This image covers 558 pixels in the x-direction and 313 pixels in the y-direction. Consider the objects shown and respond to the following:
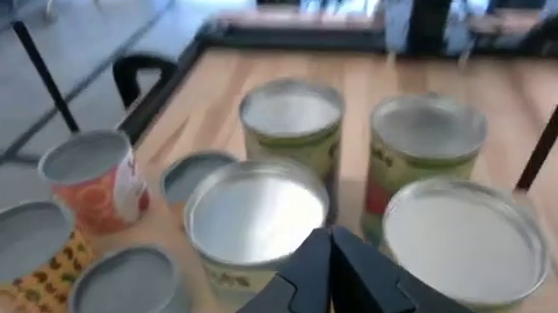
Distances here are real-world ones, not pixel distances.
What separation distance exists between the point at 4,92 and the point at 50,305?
8.470ft

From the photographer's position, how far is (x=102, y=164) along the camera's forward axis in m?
0.272

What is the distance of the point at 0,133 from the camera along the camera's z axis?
1945 mm

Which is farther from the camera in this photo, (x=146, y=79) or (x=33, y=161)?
(x=33, y=161)

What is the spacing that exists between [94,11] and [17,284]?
355.7 centimetres

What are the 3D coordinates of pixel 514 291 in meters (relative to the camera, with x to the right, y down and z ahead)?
(0.085, 0.049, 0.129)

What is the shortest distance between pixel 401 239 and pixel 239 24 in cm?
60.7

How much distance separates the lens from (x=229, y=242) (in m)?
0.158

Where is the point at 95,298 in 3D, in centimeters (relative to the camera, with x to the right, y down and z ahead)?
(-10.8, 8.4, 21.9)

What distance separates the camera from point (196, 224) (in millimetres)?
166

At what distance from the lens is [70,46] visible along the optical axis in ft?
8.856

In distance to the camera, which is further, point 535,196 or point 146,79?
point 146,79

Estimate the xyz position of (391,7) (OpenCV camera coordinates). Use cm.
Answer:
(20.9, -27.5, 70.4)

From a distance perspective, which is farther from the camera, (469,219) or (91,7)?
(91,7)

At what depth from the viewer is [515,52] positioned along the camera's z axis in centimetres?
55.6

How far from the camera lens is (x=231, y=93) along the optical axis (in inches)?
20.74

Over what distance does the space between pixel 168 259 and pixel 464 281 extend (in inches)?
6.66

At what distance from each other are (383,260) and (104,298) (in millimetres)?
197

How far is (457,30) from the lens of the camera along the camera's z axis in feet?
1.950

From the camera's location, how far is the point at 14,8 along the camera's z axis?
3.222 metres

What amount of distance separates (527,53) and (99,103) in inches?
80.50

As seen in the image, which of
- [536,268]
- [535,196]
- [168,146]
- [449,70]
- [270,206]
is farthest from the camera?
[449,70]

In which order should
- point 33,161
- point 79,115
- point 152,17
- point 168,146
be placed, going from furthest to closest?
1. point 152,17
2. point 79,115
3. point 33,161
4. point 168,146
